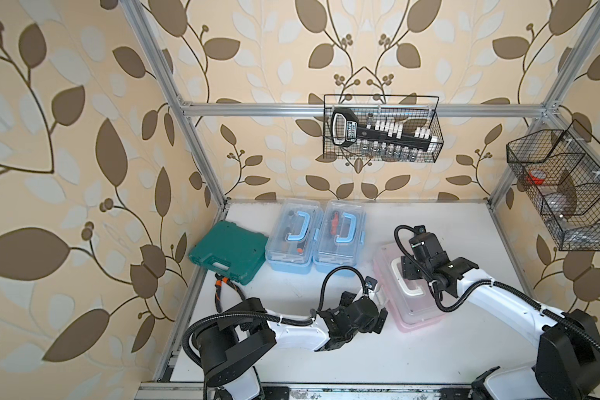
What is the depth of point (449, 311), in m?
0.556
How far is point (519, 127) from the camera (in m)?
0.996
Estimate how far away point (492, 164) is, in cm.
111.4
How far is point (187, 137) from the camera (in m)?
0.996
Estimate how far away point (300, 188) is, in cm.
121.6
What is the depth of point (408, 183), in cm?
119.1
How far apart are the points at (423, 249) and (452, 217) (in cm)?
59.1
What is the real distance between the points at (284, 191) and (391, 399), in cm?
86.0
